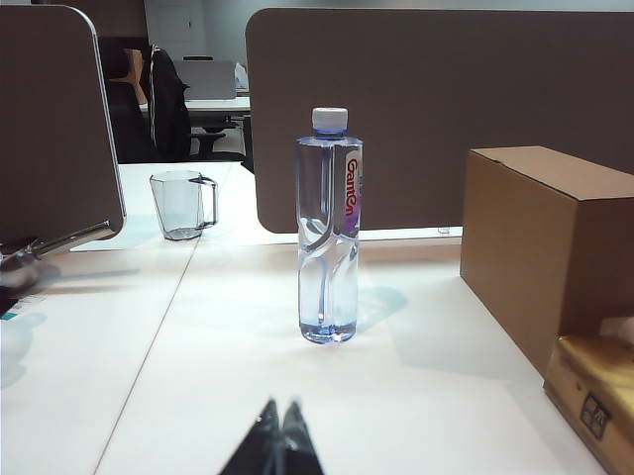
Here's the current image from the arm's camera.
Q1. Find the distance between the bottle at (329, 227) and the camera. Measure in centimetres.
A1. 42.3 centimetres

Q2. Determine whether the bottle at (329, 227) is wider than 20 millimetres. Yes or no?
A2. Yes

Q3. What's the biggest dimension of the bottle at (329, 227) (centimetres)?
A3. 23.4 centimetres

